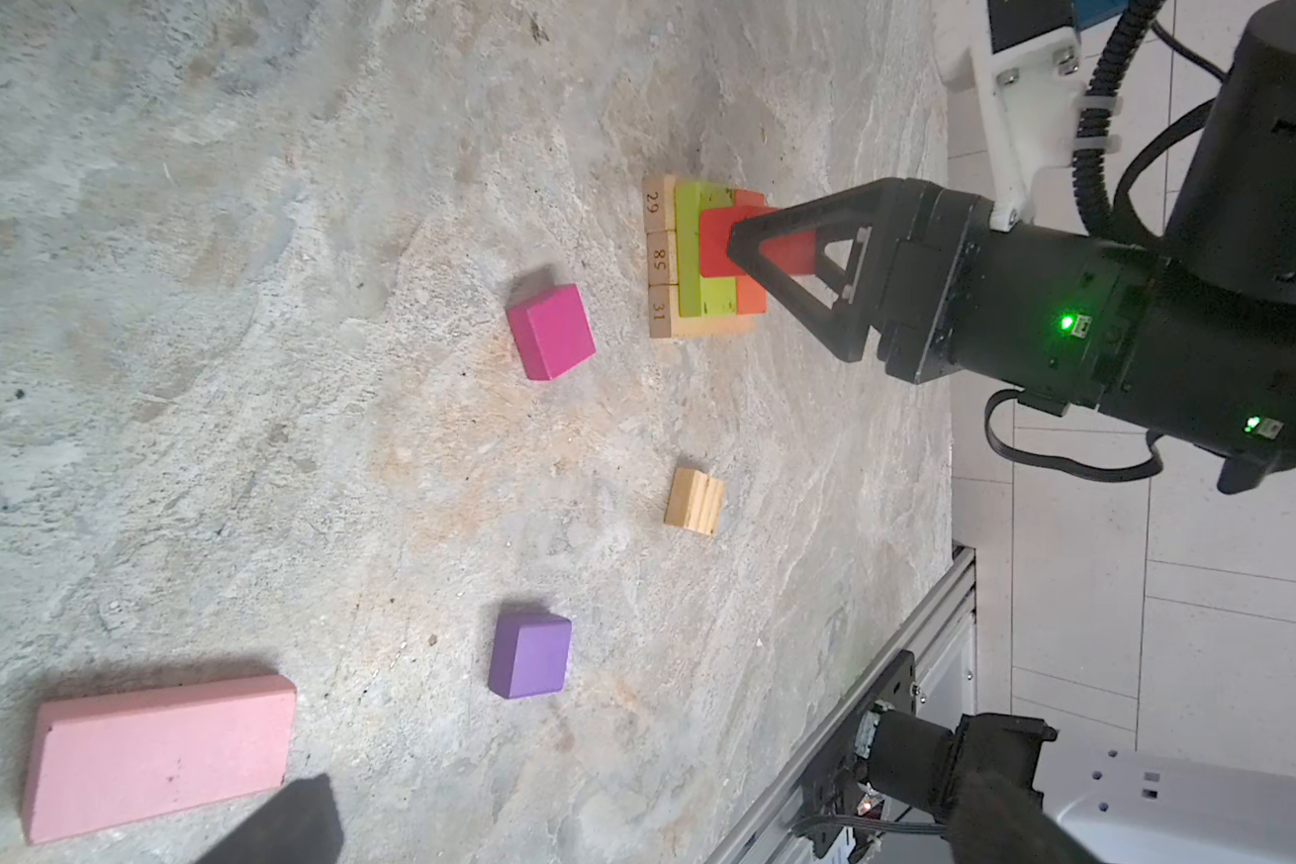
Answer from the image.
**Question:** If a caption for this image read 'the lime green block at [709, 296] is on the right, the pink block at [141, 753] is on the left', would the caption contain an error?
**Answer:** no

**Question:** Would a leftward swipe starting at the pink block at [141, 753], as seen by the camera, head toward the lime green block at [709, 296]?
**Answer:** no

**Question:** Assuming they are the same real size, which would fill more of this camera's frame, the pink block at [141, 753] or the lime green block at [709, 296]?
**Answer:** the pink block

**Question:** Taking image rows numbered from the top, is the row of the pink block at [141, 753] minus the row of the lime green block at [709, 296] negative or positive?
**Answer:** positive

